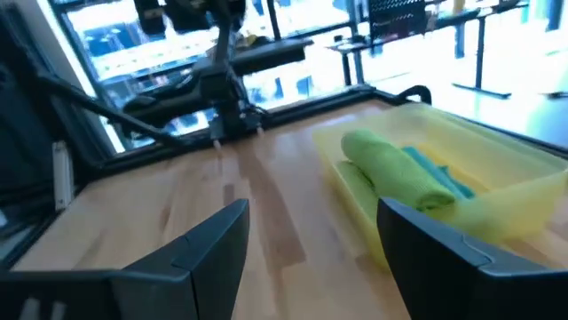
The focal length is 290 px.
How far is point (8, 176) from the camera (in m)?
0.56
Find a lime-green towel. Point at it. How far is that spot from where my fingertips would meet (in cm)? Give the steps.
Where the fingertips would meet: pixel (315, 210), depth ≈ 10.9 cm
Lime-green towel: pixel (403, 182), depth ≈ 27.5 cm
Forward = object depth − fingertip depth = 27.5 − 10.9 = 16.6 cm
Right of the fingertips ≈ 10.0 cm
Down from the fingertips ≈ 0.2 cm
Total distance = √(forward² + right² + down²) = √(16.6² + 10.0² + 0.2²) = 19.4 cm
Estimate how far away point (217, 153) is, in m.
0.67
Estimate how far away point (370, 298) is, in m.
0.25
